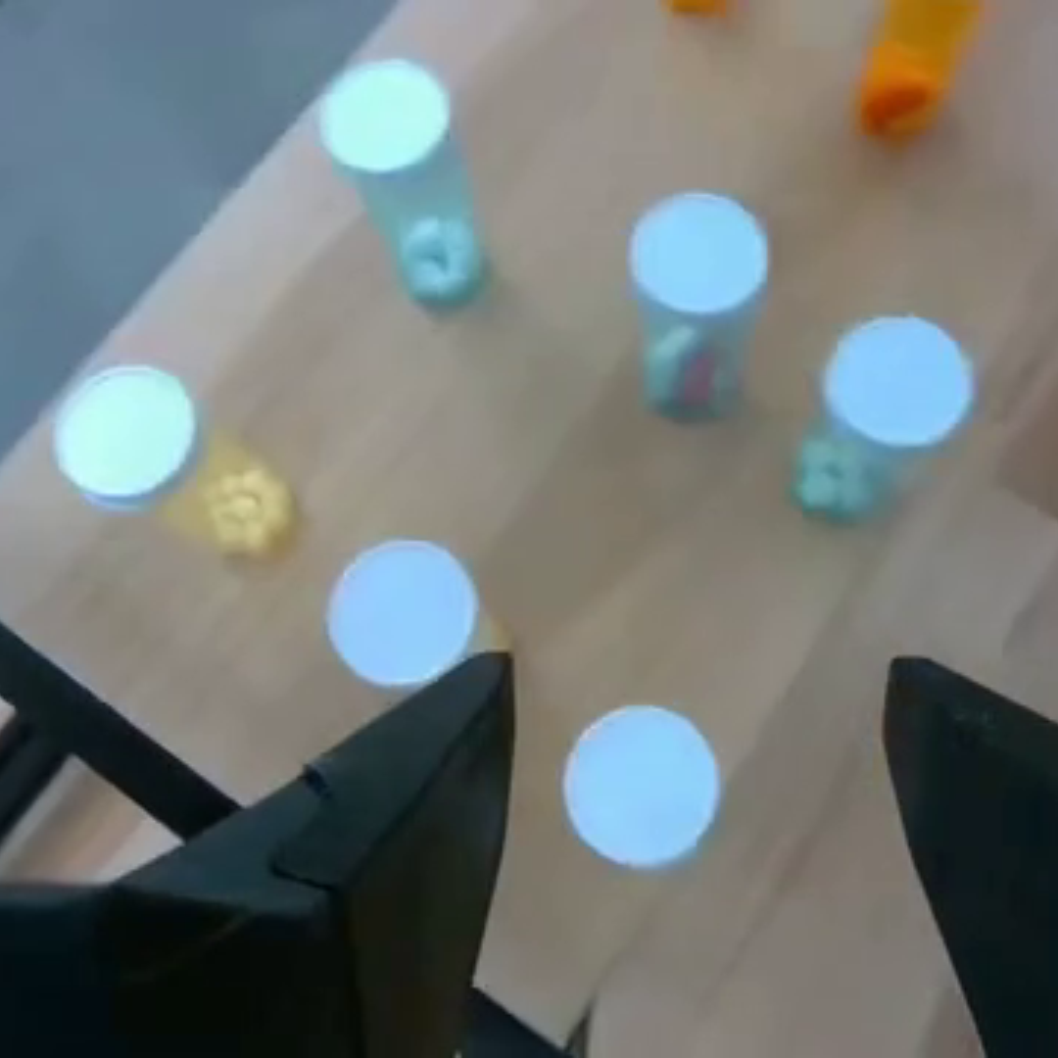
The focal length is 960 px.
point-to-point distance the white cap seen at 642,765–the orange bottle seen at 909,98 - 0.189 metres
more remote of the orange bottle seen at 909,98 and the white cap seen at 642,765 - the orange bottle
width of the white cap seen at 642,765 - 0.026 metres
